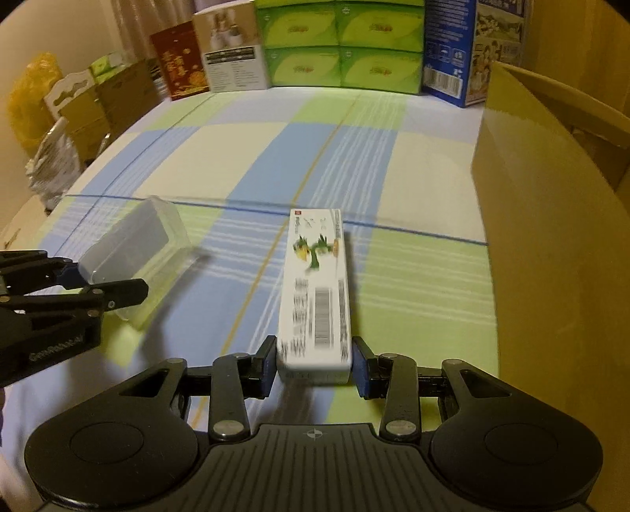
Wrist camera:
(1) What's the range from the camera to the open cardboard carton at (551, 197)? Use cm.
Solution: 10.8
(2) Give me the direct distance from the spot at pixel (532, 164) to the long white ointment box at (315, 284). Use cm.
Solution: 14.6
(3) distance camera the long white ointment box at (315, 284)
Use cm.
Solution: 15.7
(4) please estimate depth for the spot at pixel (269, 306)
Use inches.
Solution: 8.1
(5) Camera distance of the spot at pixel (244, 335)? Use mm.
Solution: 194
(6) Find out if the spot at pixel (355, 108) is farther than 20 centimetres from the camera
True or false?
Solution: true
